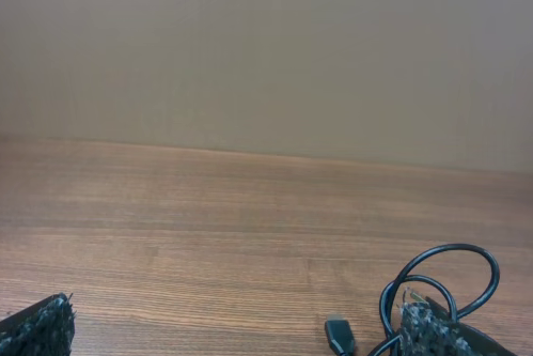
Estimate the distance from the fingertips to the black plug located at <339, 330>. Report lengths in inches.
Answer: Roughly 8.8 inches
